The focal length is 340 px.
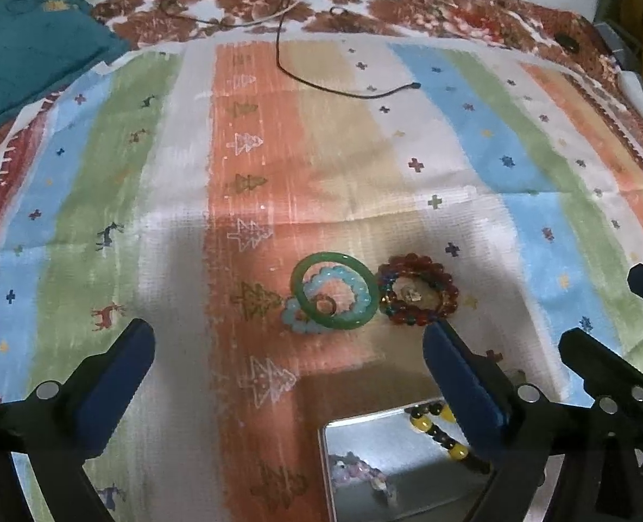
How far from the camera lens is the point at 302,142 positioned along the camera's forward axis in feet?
1.209

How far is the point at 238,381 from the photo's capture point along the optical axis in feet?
0.753

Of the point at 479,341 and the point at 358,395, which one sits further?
the point at 479,341

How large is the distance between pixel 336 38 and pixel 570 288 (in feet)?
1.821

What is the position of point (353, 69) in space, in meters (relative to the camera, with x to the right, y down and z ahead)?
(0.057, -0.298, 0.461)

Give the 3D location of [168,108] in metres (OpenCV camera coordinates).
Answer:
(-0.206, -0.207, 0.386)

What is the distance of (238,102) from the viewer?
1.302ft

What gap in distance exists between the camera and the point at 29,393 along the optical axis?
19.4 centimetres

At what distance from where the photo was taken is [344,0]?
23.55 inches

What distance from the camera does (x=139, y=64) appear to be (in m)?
0.439

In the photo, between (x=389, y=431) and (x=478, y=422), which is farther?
(x=389, y=431)

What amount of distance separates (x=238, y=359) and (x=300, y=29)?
23.51 inches

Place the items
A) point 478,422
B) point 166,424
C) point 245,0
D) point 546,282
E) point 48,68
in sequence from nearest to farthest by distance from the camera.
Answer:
point 478,422 → point 166,424 → point 546,282 → point 48,68 → point 245,0

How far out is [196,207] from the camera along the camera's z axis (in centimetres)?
30.7

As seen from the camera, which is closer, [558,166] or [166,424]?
[166,424]

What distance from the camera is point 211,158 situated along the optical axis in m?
0.344

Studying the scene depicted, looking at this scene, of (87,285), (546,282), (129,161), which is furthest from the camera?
(129,161)

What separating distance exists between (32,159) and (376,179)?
18.80 inches

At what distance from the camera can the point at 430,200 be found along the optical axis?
1.102ft

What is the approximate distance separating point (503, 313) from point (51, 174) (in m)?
0.548

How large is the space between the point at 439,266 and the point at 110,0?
38.55 inches

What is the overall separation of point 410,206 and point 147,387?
29.3 centimetres

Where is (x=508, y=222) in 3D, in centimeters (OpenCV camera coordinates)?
(20.6, -3.7, 32.4)
